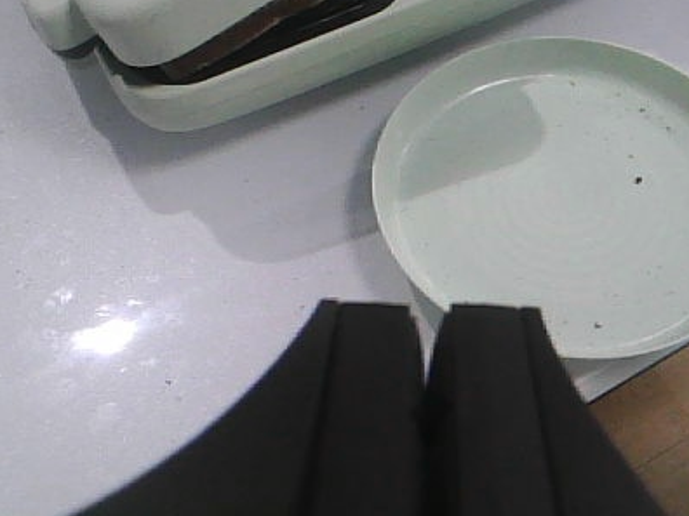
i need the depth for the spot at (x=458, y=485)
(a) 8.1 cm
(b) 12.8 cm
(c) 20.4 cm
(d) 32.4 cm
(a)
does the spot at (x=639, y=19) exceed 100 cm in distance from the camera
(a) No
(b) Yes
(a)
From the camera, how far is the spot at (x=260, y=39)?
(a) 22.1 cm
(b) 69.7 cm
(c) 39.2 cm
(c)
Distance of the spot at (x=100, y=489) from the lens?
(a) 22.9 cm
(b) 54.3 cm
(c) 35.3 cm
(c)
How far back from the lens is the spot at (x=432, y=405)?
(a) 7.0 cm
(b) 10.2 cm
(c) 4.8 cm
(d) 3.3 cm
(b)
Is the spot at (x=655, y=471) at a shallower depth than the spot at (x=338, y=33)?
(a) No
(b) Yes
(a)
